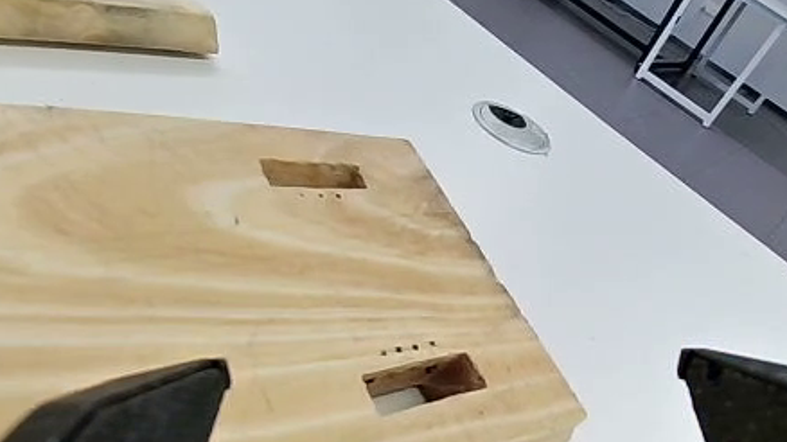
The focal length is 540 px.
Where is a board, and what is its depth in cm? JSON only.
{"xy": [90, 247], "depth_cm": 15.6}
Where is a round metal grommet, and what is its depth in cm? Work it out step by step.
Location: (502, 121)
Opposite edges: (472, 108), (549, 147)
Apparent span = √((549 - 472)² + (147 - 108)²) = 86 px
Actual span ≈ 6.3 cm
Depth = focal length · actual span / apparent span = 540 · 6.3 / 86 = 39.6 cm
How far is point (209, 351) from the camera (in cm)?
15.0
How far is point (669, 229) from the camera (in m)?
0.39
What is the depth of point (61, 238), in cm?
15.4
